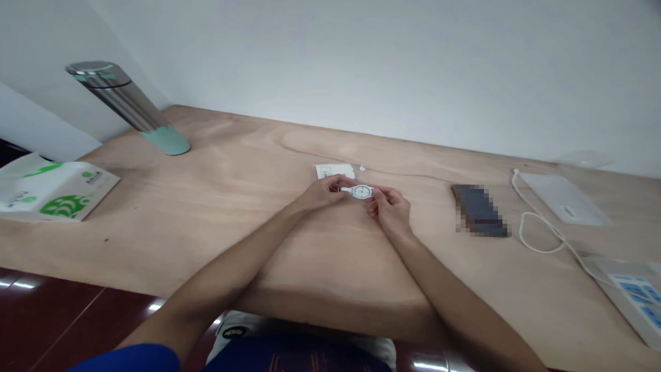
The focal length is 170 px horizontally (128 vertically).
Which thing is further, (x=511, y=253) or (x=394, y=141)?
(x=394, y=141)

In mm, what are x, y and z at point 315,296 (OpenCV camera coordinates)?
(-25, 228, 270)

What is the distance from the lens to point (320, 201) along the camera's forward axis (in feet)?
1.043

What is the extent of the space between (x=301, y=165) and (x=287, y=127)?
0.211 metres

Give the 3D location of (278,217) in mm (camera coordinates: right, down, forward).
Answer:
(-91, 71, 292)

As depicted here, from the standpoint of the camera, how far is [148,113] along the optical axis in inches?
12.15

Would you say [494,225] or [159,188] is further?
[494,225]

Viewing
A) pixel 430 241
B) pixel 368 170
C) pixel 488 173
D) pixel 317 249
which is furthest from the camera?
pixel 488 173

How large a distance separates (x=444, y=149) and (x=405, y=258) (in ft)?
1.568

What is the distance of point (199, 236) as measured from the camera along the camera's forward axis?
0.300 m

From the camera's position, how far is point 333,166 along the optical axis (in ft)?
1.445

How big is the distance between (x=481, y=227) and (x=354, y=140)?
16.45 inches

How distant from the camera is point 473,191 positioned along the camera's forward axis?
446mm

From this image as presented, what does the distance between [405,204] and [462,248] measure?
0.585ft

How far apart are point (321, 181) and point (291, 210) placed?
0.305 ft

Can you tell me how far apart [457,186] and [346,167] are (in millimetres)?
290

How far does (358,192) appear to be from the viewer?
37.2 cm

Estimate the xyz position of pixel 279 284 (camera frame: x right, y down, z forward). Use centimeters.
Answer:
(-8.3, 20.7, 27.2)

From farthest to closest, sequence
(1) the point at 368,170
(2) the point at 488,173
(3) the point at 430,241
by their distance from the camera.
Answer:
(2) the point at 488,173 > (1) the point at 368,170 > (3) the point at 430,241

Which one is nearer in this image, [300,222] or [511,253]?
[300,222]

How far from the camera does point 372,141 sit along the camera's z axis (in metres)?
0.544

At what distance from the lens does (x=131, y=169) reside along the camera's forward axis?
36.4cm

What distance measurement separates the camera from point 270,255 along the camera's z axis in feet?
0.906
